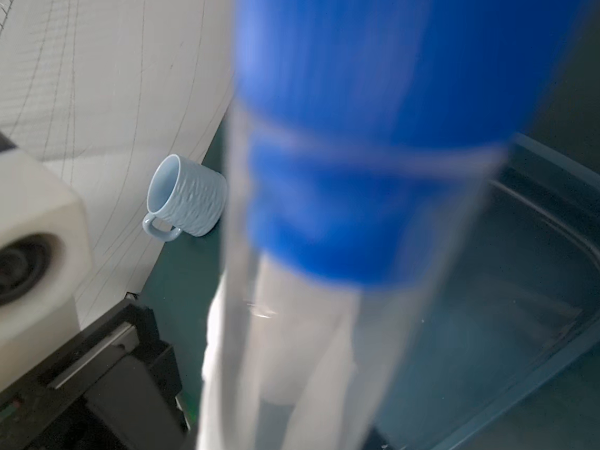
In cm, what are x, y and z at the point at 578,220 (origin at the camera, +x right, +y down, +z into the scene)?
(17.4, -0.2, 26.0)

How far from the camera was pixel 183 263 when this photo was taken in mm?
540

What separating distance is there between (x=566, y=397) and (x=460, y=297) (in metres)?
0.08

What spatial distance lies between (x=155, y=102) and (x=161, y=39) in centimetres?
9.1

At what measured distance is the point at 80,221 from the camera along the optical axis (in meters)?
0.07

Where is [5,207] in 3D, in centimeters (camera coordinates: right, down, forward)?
(-5.9, -0.3, 6.2)

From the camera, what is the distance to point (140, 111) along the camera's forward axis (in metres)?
0.56

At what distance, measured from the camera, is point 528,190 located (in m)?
0.28

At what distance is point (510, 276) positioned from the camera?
0.27m

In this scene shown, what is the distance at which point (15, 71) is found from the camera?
17.28 inches

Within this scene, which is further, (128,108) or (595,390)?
(128,108)

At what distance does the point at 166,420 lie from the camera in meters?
0.09

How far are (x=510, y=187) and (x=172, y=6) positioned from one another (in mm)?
527

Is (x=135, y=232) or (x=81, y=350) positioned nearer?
(x=81, y=350)

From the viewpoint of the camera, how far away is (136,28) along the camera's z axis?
1.705ft

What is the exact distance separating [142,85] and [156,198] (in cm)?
18.6

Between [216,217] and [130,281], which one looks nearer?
[216,217]
